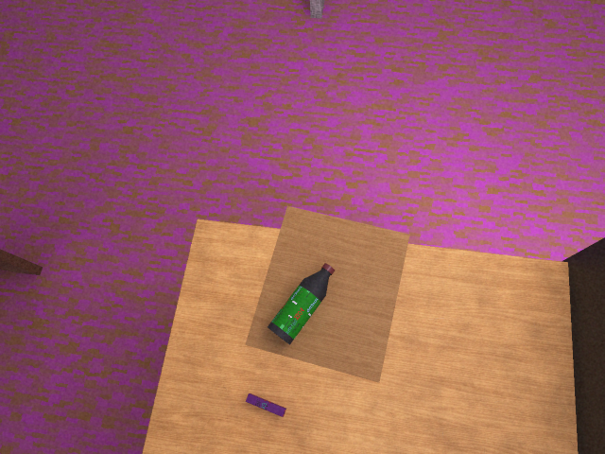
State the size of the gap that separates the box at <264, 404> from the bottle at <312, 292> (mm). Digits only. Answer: 127
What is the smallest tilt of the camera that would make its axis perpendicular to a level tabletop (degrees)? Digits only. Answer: 20
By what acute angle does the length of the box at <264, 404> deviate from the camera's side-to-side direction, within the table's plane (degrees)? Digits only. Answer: 21
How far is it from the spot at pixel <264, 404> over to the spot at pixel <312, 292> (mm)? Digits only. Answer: 261
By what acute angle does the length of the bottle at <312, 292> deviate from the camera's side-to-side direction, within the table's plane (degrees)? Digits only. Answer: 53
